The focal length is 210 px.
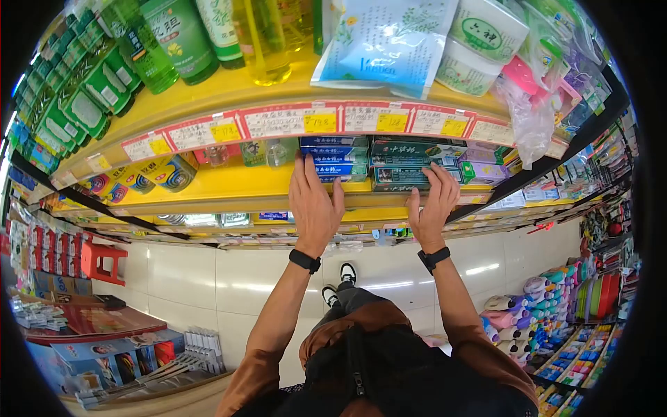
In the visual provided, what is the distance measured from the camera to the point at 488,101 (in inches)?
6.52

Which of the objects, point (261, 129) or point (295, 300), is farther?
point (295, 300)

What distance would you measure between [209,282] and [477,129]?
1.633 m

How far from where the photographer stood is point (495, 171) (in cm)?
36.8

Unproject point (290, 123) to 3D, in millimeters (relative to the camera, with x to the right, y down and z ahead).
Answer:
(-29, -76, 188)

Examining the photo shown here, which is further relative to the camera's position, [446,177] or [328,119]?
[446,177]

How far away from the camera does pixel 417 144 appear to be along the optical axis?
363 mm

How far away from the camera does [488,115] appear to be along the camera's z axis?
0.165 metres

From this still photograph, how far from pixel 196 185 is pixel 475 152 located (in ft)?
2.160

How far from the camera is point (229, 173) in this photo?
17.08 inches

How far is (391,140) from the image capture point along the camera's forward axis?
0.350 meters

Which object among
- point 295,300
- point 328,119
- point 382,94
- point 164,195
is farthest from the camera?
point 164,195

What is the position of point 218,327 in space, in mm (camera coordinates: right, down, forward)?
(-730, 865, 1203)

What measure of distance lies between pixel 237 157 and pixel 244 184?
6.3cm

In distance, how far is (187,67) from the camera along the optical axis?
0.157 m

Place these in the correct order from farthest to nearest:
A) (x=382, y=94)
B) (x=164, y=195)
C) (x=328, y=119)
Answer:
(x=164, y=195)
(x=328, y=119)
(x=382, y=94)

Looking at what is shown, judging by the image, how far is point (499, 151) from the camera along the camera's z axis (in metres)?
0.381

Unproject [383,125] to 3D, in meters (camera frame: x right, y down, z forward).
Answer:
(0.060, -0.077, 0.190)

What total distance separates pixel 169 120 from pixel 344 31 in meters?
0.192

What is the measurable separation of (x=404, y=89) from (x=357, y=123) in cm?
5.6

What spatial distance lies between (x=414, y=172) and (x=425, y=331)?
125.2 centimetres

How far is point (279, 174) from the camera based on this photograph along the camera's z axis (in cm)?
41.8

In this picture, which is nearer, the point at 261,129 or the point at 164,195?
the point at 261,129
